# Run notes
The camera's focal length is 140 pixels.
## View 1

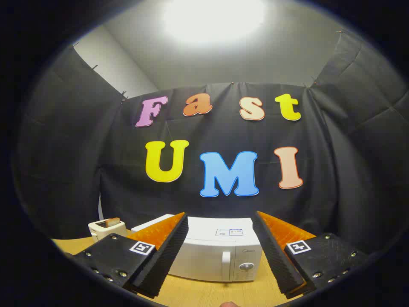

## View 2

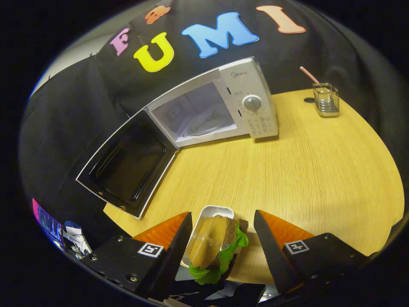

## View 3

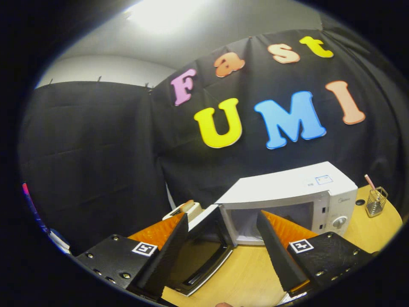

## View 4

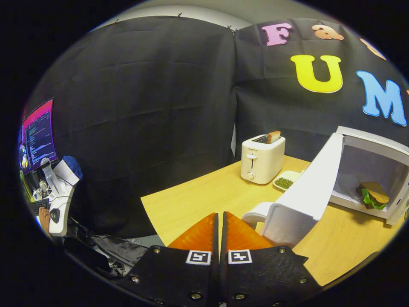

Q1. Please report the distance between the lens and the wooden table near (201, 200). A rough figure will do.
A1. around 0.42 m

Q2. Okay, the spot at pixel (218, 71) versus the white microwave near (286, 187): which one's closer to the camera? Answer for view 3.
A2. the white microwave near (286, 187)

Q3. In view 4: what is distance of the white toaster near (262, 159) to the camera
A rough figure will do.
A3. around 0.42 m

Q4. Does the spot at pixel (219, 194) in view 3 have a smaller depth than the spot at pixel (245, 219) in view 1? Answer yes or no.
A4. no

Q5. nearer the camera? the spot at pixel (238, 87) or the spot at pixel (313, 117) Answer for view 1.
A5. the spot at pixel (313, 117)

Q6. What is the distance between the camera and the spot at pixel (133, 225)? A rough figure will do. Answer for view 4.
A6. around 0.80 m

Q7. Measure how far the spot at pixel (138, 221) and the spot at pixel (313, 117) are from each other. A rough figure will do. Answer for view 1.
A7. around 1.48 m

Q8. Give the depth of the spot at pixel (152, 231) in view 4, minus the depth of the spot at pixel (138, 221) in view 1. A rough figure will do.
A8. 0.12 m

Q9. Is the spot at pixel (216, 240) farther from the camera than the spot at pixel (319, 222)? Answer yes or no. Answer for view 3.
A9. yes

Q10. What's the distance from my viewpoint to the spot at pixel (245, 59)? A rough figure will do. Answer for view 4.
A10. around 0.81 m

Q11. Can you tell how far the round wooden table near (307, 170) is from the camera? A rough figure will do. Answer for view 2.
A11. around 0.23 m

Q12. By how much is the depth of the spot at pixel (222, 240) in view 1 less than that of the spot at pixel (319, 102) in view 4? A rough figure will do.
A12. 0.21 m

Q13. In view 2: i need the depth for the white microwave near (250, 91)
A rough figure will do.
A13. around 0.26 m

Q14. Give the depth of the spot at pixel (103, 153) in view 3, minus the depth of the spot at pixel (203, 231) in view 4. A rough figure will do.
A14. 0.69 m

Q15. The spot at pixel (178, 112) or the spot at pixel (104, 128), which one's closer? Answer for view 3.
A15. the spot at pixel (104, 128)

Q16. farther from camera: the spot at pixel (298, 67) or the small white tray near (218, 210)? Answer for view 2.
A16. the spot at pixel (298, 67)

